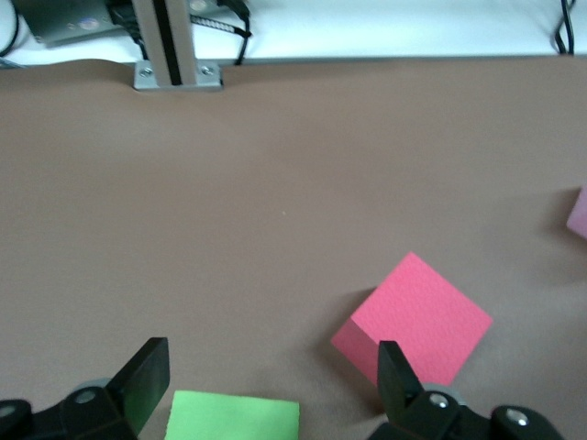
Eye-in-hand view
Which object, point (108,212) or point (143,85), has more distance to the camera? Point (143,85).
From point (453,252), how far is point (360,71)? No need to be exact. 225mm.
I'm trying to tell which is farther from the camera, point (302,26) or point (453,252). Point (302,26).
For this image, determine the depth of point (437,70). No need to be exact. 411mm.
What's the range from the camera to point (45,156)? No need to be exact. 294mm.
